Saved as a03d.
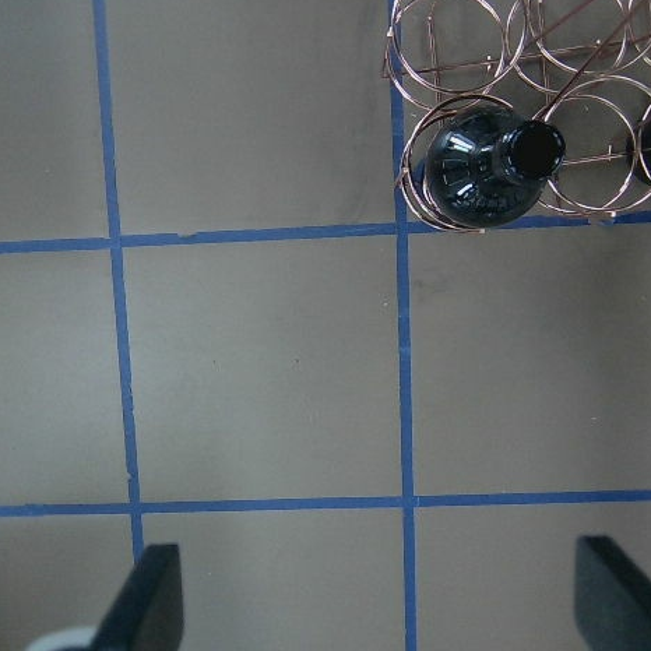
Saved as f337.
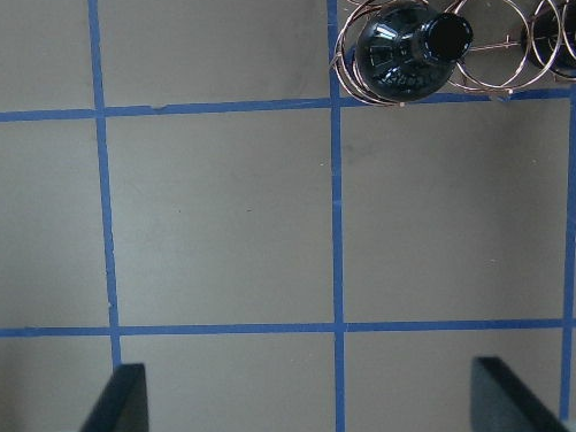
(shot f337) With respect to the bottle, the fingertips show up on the left side of the frame.
